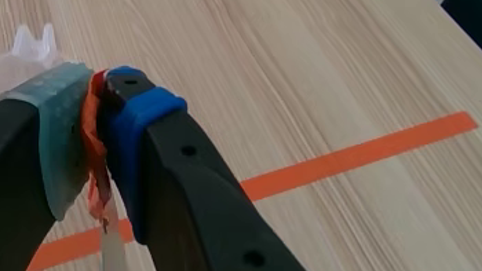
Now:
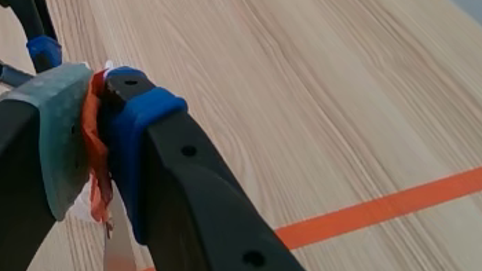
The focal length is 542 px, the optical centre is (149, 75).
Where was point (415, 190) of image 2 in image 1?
[346, 151]
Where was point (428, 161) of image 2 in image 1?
[362, 122]
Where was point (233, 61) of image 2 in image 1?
[178, 20]
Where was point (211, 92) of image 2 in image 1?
[155, 53]
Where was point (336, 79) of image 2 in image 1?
[279, 39]
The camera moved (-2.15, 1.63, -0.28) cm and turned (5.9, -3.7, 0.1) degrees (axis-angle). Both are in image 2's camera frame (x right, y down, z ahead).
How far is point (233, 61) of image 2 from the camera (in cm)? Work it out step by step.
Same point in image 1: (178, 20)
Lens distortion: small
Corrected for the turn = (178, 20) rotated by (-5.9, 3.7, -0.1) degrees = (213, 76)
Shift in x = 213 - 233 = -20 px
Pixels from centre = 213 - 149 = 64 px
Depth = (focal length * move right - pixels from centre * move ahead) / shift = (542 * (-2.15) - 64 * (-0.28)) / (-20) = (-1165.3 - (-17.92)) / (-20) = -1147.38 / (-20) = 57.4 cm
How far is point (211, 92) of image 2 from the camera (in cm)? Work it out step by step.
Same point in image 1: (155, 53)
Lens distortion: small
Corrected for the turn = (155, 53) rotated by (-5.9, 3.7, -0.1) degrees = (190, 109)
Shift in x = 190 - 211 = -21 px
Pixels from centre = 190 - 149 = 41 px
Depth = (focal length * move right - pixels from centre * move ahead) / shift = (542 * (-2.15) - 41 * (-0.28)) / (-21) = (-1165.3 - (-11.48)) / (-21) = -1153.82 / (-21) = 54.9 cm
